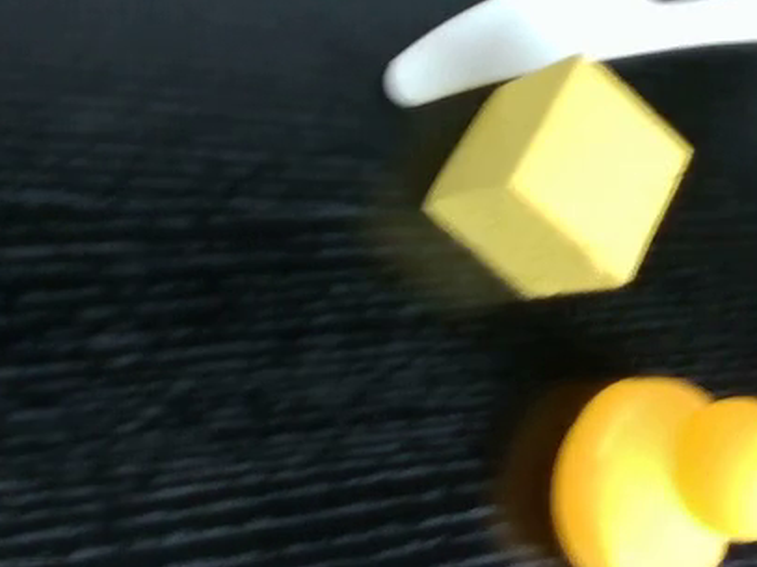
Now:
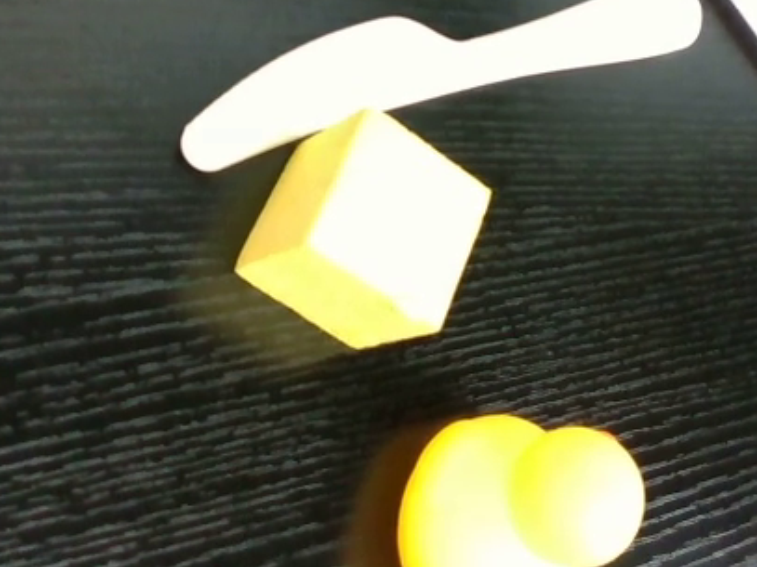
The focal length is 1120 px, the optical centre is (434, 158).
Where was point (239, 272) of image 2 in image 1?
[426, 207]
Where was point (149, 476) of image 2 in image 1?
[330, 393]
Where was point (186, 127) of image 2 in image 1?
[393, 59]
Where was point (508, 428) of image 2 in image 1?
[672, 394]
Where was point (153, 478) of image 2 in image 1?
[333, 396]
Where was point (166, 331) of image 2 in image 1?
[358, 256]
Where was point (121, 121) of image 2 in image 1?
[335, 49]
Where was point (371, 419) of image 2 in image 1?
[538, 366]
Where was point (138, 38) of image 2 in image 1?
out of view
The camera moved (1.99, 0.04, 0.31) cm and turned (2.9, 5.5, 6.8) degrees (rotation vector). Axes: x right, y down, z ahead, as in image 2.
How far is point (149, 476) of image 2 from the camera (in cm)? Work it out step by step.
Match in image 1: (330, 393)
Lens distortion: small
Corrected for the turn = (330, 393) rotated by (-2.9, -5.5, -6.8) degrees = (251, 474)
Shift in x = 251 - 149 = 102 px
Pixels from centre = 251 - 434 = -183 px
Depth = (focal length · move right - pixels from centre · move ahead) / shift = (1120 · 1.99 - (-183) · 0.31) / 102 = (2228.8 - (-56.73)) / 102 = 2285.53 / 102 = 22.4 cm
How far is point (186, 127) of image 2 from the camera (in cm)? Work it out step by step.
Match in image 1: (393, 59)
Lens distortion: small
Corrected for the turn = (393, 59) rotated by (-2.9, -5.5, -6.8) degrees = (277, 127)
Shift in x = 277 - 186 = 91 px
Pixels from centre = 277 - 434 = -157 px
Depth = (focal length · move right - pixels from centre · move ahead) / shift = (1120 · 1.99 - (-157) · 0.31) / 91 = (2228.8 - (-48.67)) / 91 = 2277.47 / 91 = 25.0 cm
